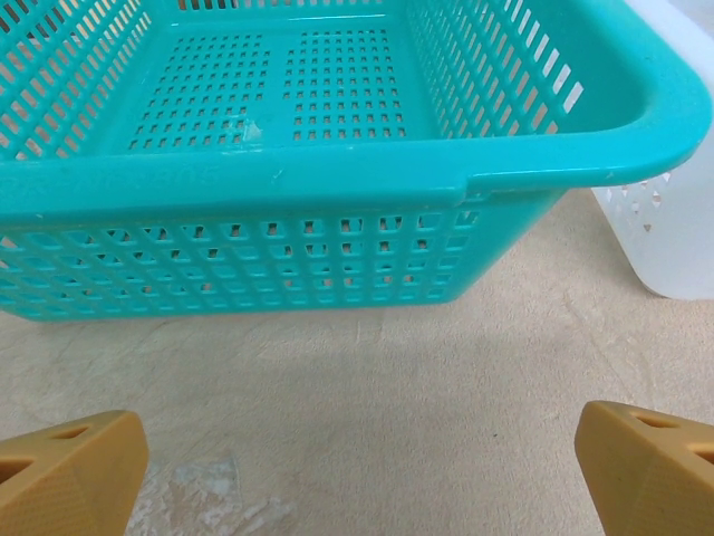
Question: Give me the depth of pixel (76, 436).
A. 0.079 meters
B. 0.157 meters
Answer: A.

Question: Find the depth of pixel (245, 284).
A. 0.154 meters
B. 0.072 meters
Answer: A.

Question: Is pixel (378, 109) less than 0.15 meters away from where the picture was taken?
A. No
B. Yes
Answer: A.

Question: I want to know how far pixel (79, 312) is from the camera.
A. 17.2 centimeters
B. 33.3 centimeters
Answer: A.

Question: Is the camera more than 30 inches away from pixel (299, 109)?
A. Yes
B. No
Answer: B.

